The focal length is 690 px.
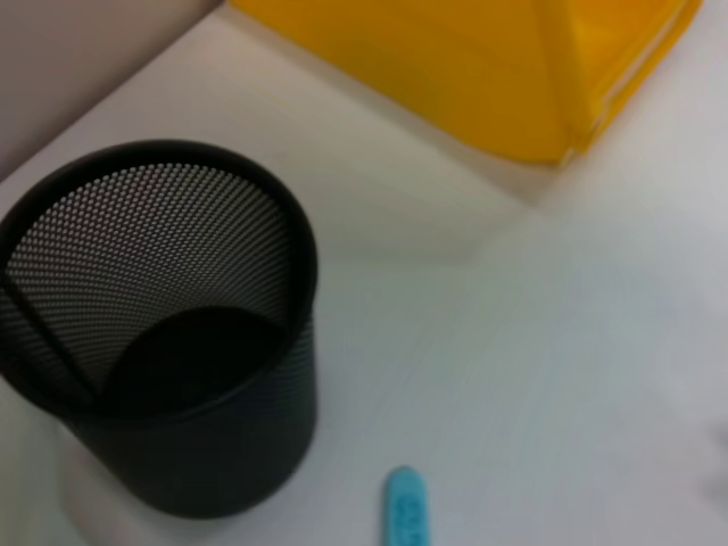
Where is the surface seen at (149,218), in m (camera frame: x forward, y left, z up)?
(0.219, 0.065, 0.018)

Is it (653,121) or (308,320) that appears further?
(653,121)

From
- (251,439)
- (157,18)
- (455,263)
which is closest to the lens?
(251,439)

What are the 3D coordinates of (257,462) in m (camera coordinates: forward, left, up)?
(0.214, 0.030, -0.057)

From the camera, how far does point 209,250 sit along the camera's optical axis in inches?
9.42

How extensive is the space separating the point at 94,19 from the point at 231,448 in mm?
220

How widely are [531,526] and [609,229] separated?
0.138 metres

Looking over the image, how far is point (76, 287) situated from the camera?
0.217 metres

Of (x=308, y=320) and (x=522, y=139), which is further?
(x=522, y=139)

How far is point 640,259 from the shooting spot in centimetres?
30.5

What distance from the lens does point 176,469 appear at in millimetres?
195

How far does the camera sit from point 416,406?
0.266 meters

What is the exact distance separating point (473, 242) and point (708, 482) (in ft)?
0.422

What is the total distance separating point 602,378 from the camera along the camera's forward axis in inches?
10.85

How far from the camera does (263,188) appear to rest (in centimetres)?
19.9

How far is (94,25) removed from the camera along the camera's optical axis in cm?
31.6

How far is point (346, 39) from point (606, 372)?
0.630 feet

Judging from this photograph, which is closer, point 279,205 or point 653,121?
point 279,205

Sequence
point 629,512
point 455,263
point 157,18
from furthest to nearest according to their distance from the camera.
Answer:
point 157,18 → point 455,263 → point 629,512

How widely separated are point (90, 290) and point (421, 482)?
13.1cm

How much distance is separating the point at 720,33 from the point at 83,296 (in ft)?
1.173

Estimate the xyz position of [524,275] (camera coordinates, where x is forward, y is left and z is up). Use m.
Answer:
(0.298, -0.072, 0.000)

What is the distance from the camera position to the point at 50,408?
158mm
